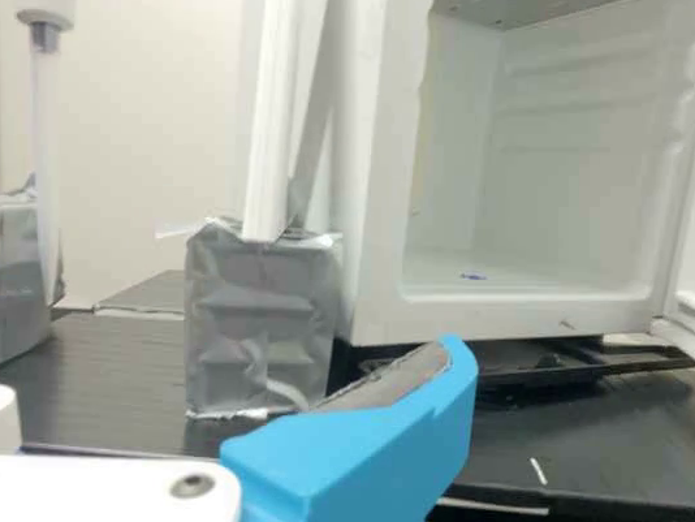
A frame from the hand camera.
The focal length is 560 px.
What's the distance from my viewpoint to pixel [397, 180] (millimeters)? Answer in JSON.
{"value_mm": 377}

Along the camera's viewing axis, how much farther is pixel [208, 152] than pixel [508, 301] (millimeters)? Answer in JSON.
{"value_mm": 691}

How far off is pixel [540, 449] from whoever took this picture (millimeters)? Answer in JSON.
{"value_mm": 337}

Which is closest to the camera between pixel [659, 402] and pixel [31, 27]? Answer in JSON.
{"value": "pixel [31, 27]"}

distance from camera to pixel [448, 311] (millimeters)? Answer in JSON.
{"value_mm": 412}

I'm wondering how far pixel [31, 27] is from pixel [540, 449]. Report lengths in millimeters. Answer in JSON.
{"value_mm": 403}

